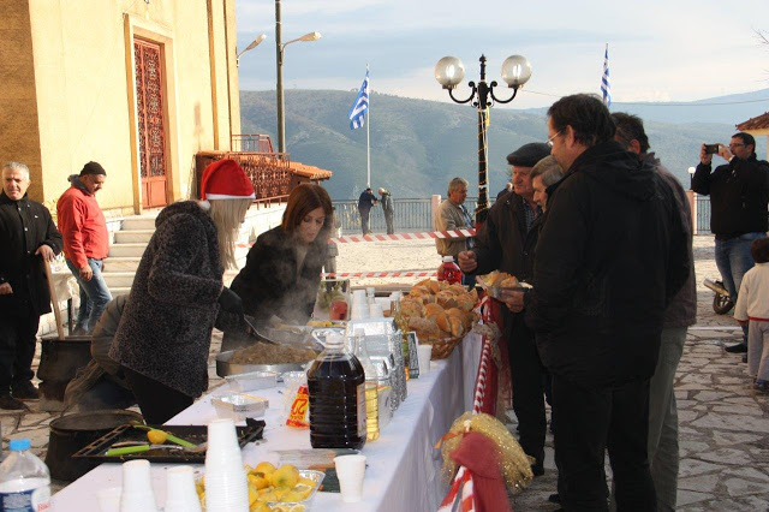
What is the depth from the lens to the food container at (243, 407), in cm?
316.4
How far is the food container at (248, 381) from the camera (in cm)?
360.9
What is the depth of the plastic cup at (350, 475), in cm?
234.2
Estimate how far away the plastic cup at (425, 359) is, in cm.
403.1
